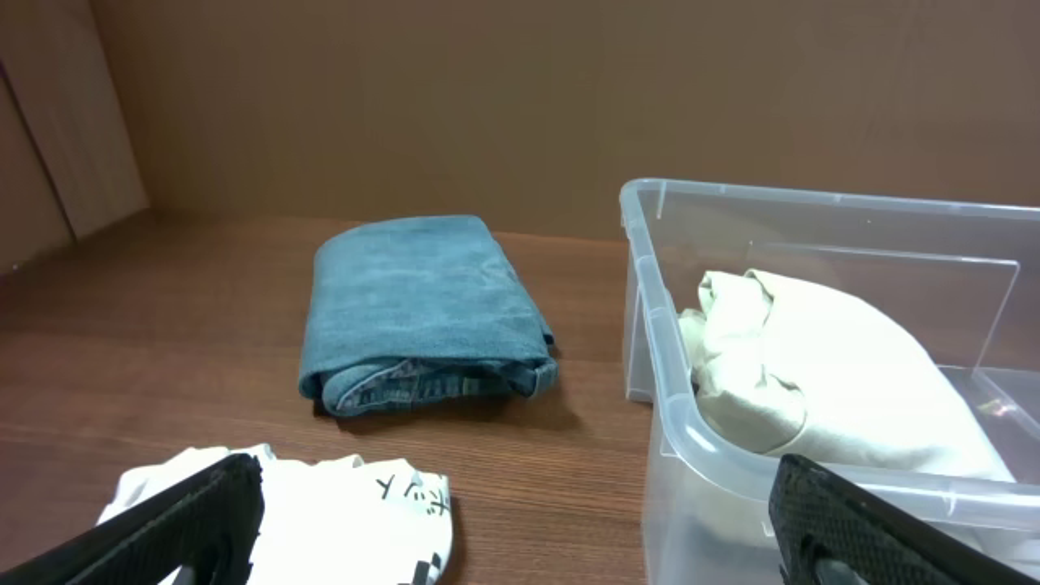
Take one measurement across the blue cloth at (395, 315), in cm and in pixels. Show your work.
Real size ≈ 16.3 cm
Edge pixels: (307, 325), (530, 300)
Size in the image = √((530 - 307)² + (325 - 300)²) = 224 px
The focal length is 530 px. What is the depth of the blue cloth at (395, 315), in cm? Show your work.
Depth = focal length · real size / size in the image = 530 · 16.3 / 224 = 38.6 cm
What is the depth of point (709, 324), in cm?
33.8
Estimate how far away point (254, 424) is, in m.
0.337
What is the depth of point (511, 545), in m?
0.272
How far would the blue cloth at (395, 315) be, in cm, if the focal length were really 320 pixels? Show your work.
Depth = focal length · real size / size in the image = 320 · 16.3 / 224 = 23.3 cm
